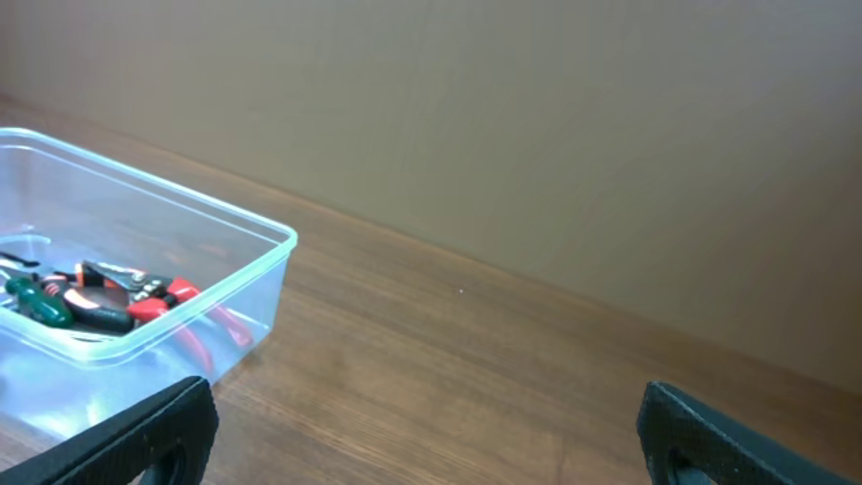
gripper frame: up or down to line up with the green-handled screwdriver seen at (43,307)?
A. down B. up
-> A
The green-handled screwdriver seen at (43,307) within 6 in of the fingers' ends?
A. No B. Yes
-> A
